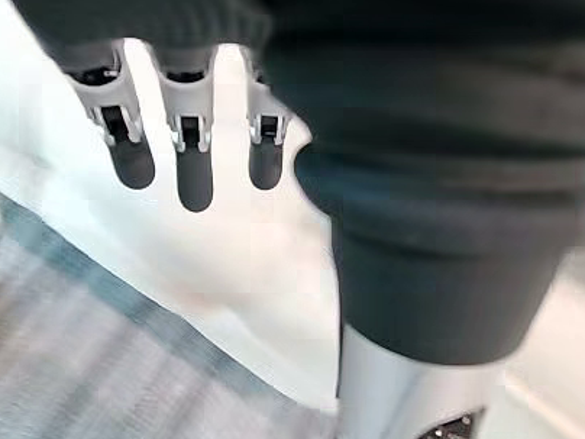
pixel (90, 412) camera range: 54.2 centimetres
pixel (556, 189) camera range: 5.9 centimetres
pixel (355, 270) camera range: 6.9 centimetres
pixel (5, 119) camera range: 31.6 centimetres
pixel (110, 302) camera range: 59.8 centimetres
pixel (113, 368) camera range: 57.4 centimetres
